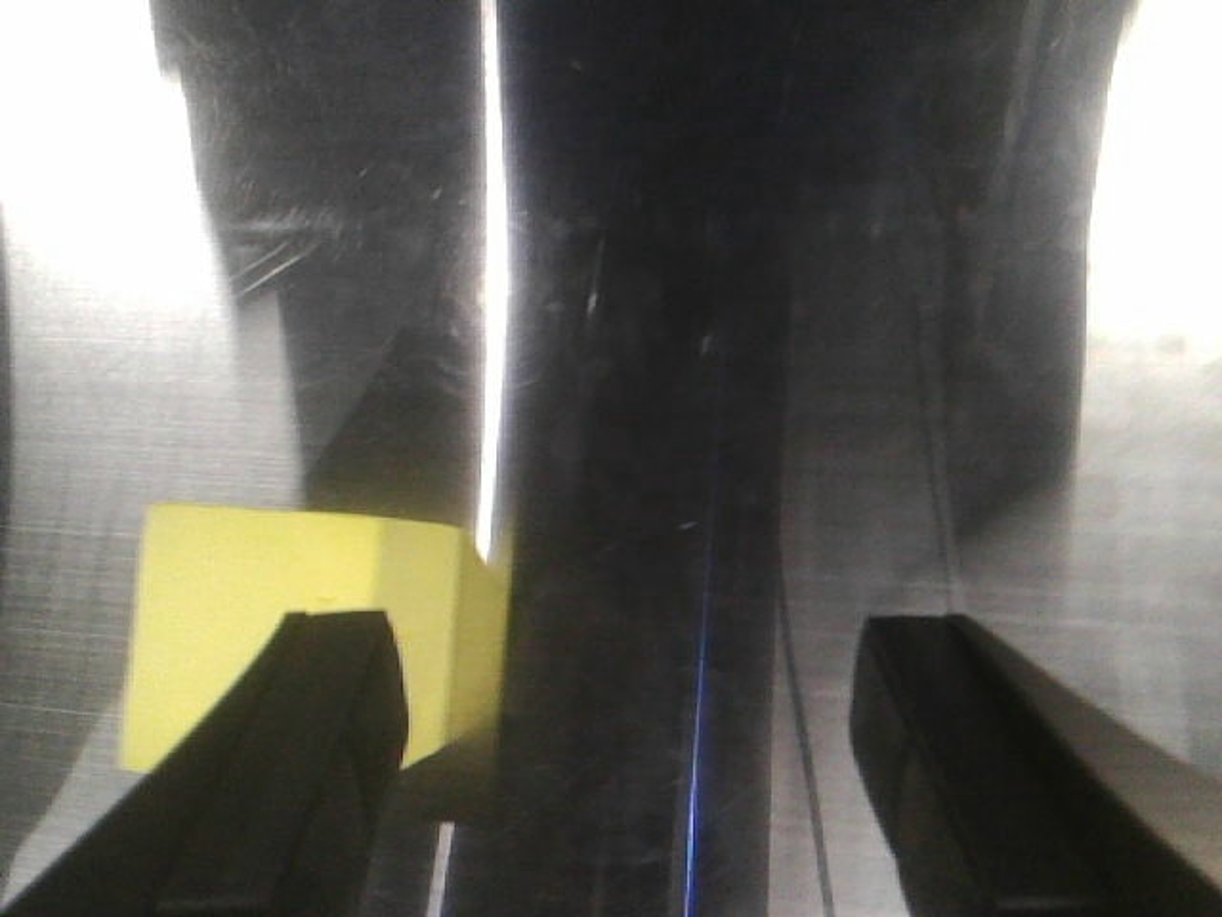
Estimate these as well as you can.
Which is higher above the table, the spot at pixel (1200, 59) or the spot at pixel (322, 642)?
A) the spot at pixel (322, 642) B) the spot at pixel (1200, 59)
A
